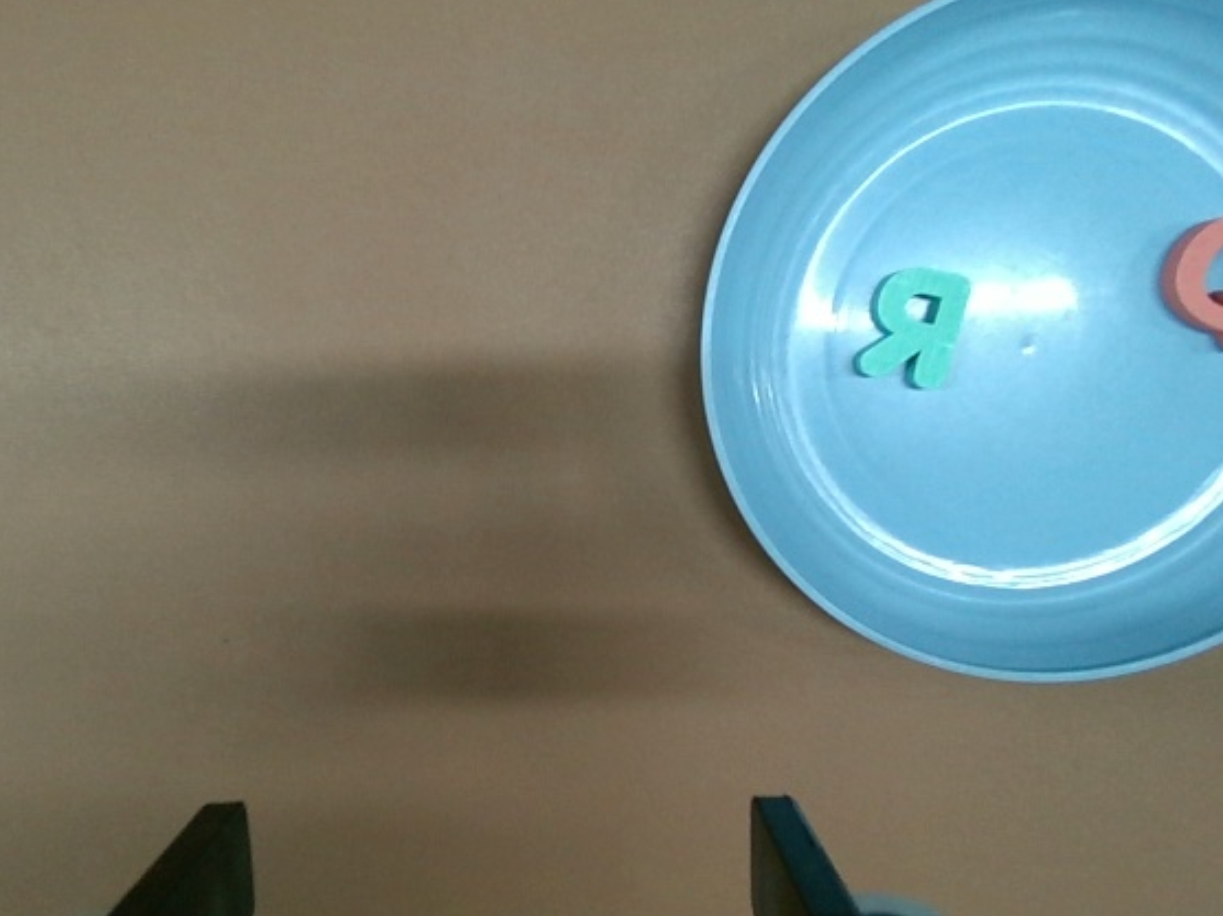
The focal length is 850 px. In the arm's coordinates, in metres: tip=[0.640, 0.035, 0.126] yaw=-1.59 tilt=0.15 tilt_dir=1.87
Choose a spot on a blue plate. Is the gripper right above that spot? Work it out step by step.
Blue plate: pixel (1039, 517)
Where the gripper would land: (577, 613)
Error right in the image ≈ 0.144 m
Error up in the image ≈ 0.036 m
Image right, in the arm's axes = (cos(yaw), sin(yaw)) = (cos(-1.59), sin(-1.59)) = (-0.019, -1.000)
Image up, in the arm's axes = (-sin(yaw), cos(yaw)) = (1.000, -0.019)
Move = error right × image right + error up × image up = 0.144 × (-0.019, -1.000) + 0.036 × (1.000, -0.019) = (0.033, -0.145) m
Goal = tip + move = (0.640, 0.035) + (0.033, -0.145) = (0.673, -0.110) m
Distance to move = √(0.033² + (-0.145)²) = 0.149 m
Lined up (within 0.02 m)? 0.149 ≥ 0.02, so no
